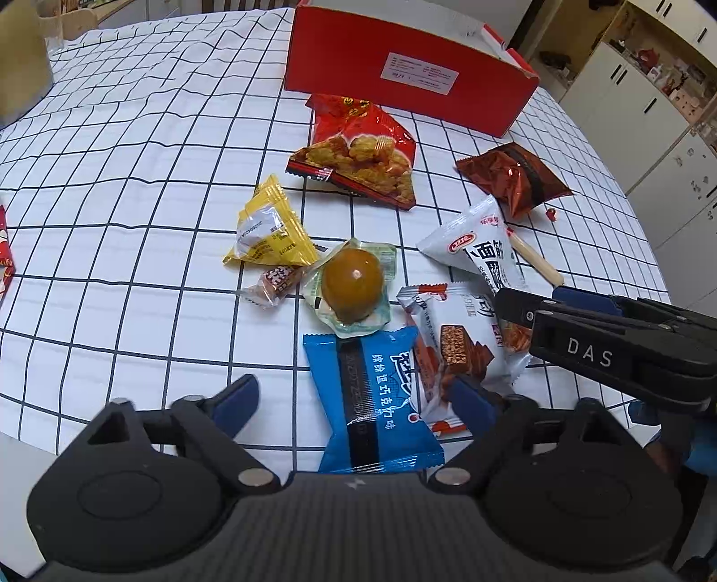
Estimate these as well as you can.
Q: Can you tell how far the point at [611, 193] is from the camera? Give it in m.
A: 0.417 m
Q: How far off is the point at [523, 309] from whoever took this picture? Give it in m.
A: 0.150 m
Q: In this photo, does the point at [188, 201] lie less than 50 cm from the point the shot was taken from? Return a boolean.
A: True
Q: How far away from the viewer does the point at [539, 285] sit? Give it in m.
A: 0.270 m
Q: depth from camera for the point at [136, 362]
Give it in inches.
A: 6.6 in
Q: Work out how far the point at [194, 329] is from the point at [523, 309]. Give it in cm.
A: 18.4 cm
